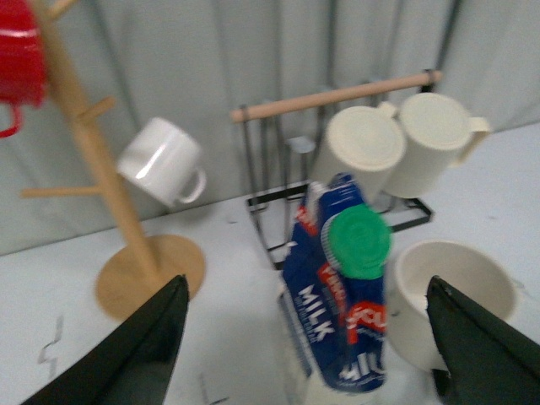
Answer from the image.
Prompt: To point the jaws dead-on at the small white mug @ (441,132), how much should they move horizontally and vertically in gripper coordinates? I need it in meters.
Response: To center the small white mug @ (441,132) on the tool axis, the gripper moves 0.159 meters right and 0.031 meters down.

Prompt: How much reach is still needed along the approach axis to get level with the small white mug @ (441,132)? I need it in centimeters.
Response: Estimated 24.2 centimeters.

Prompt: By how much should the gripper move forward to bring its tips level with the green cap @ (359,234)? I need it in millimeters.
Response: Approximately 49 millimeters.

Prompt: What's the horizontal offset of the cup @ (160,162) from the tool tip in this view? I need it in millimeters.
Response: Estimate: 109 millimeters left.

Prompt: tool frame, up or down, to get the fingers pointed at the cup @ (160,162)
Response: For pointing at the cup @ (160,162), the required vertical shift in the end effector's frame is down.

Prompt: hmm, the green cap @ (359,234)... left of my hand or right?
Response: Right, that's it.

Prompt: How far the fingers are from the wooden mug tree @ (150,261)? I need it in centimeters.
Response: Distance is 31.0 centimeters.

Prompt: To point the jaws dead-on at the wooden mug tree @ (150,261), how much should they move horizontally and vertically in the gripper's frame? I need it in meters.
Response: The gripper should go 0.141 meters left and 0.169 meters down.

